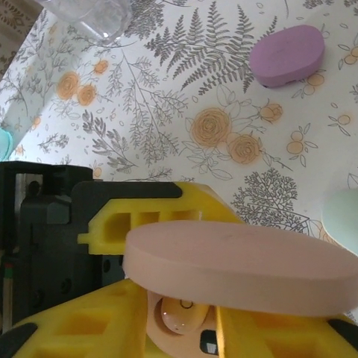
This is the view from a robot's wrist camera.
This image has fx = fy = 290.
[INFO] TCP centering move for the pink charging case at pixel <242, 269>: 1.2 centimetres right, 3.1 centimetres up
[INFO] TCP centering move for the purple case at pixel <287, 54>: 9.0 centimetres right, 6.4 centimetres up
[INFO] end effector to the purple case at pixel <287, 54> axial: 18.7 centimetres
